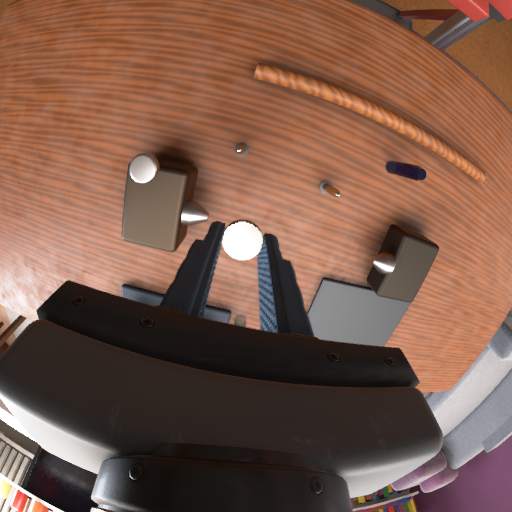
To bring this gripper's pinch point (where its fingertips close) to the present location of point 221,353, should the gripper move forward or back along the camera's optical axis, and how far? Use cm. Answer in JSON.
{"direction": "back", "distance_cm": 14.1}

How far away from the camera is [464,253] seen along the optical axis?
431mm

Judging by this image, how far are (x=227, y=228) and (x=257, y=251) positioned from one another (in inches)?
1.19

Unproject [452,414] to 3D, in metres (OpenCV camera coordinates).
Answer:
(1.571, 1.267, 1.329)

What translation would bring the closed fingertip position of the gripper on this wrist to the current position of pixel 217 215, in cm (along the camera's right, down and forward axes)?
(-5.0, -5.2, 19.1)

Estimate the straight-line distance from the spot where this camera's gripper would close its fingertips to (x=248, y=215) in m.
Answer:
0.199

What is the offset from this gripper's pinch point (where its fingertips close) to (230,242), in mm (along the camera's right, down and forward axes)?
(-9, 1, -8)

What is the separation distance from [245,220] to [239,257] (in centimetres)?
3.0

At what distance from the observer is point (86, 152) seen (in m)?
0.345

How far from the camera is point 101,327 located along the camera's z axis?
2.37 inches

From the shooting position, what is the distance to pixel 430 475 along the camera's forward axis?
1249 mm

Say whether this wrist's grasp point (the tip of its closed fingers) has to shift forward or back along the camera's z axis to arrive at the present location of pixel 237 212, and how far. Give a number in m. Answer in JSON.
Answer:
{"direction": "forward", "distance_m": 0.190}

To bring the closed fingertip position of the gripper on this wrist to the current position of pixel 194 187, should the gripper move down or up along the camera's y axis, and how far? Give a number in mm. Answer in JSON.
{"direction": "up", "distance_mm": 91}

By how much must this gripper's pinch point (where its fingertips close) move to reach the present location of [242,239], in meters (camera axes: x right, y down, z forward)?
(0.001, -0.001, -0.009)

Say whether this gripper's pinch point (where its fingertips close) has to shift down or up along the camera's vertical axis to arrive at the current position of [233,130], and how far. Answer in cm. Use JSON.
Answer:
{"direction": "up", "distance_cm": 17.3}

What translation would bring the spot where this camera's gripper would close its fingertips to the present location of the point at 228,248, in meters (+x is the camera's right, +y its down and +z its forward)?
(-0.010, 0.006, -0.006)

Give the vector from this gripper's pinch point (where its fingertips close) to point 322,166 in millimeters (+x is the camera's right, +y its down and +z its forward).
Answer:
(114, -126, 160)

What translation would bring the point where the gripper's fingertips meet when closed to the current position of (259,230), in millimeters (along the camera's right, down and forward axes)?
(14, -8, -6)

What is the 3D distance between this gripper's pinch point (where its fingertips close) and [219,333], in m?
0.139

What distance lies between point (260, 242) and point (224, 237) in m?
0.028
